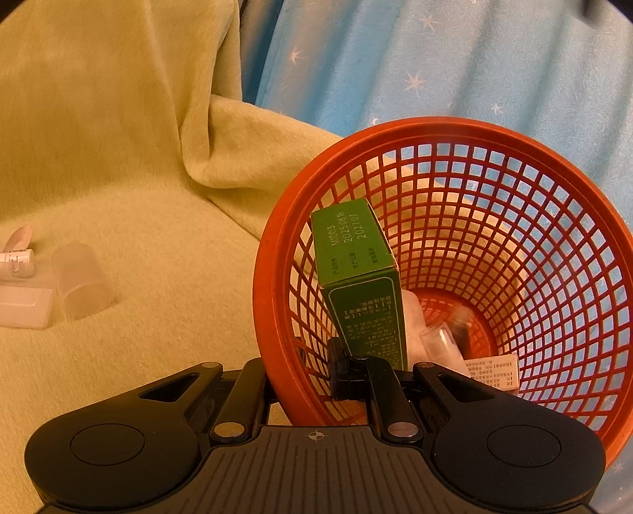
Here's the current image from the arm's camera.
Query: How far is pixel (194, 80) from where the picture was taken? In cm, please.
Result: 37.4
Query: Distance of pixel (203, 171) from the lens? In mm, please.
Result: 363
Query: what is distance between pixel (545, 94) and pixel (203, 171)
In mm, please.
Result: 493
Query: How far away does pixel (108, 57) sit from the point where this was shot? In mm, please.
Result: 232
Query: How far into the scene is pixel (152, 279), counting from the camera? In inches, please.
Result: 11.8
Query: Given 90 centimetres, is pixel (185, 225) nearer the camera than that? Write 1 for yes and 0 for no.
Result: 1
